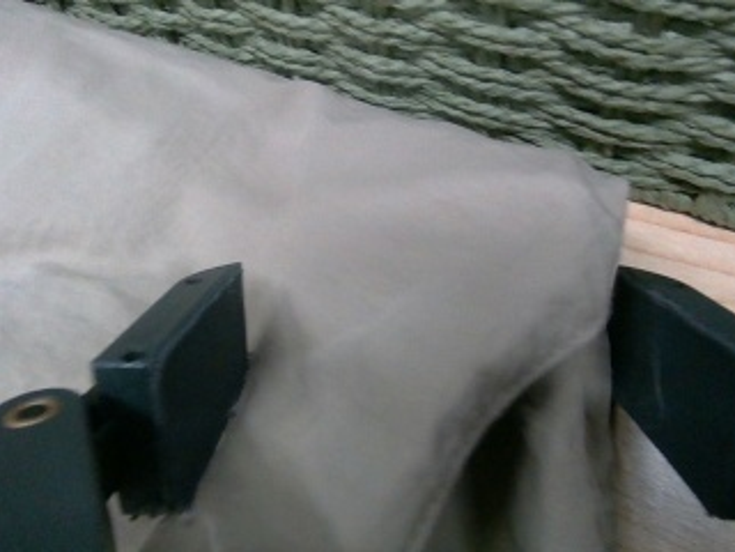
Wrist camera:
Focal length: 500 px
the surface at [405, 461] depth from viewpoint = 7.7 cm
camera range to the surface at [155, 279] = 9.7 cm
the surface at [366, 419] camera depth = 8.1 cm
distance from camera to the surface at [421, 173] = 9.8 cm
